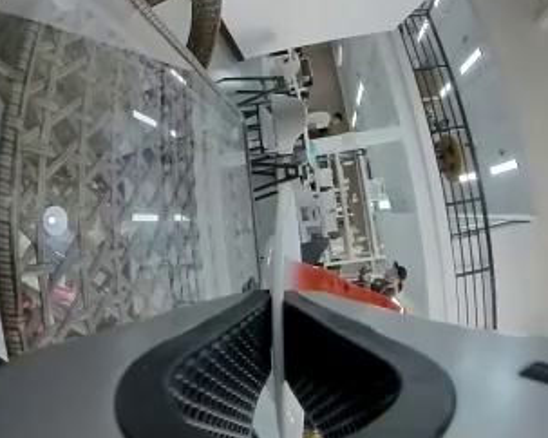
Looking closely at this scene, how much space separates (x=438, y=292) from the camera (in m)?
3.919

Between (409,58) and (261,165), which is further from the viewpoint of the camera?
(409,58)

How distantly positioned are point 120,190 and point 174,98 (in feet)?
0.565

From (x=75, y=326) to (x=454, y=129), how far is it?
519.0cm

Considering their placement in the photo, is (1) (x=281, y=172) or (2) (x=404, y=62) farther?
(2) (x=404, y=62)

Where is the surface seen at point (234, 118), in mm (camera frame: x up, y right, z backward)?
(223, -90, -574)

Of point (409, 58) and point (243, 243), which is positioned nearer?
point (243, 243)

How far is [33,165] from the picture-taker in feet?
0.487

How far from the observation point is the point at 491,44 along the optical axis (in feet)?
11.809

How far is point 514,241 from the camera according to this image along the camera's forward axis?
390.6 centimetres

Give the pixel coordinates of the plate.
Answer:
[279, 424]

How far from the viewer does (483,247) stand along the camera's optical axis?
4.024 m

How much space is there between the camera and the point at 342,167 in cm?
446.1

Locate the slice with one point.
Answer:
(333, 285)

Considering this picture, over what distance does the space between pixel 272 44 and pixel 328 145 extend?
190.2cm

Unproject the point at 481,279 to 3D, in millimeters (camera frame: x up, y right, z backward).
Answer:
(-1148, 3429, -3989)

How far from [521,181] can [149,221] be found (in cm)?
613.9

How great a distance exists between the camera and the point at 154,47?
288 mm

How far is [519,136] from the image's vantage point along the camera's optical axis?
382.6 cm
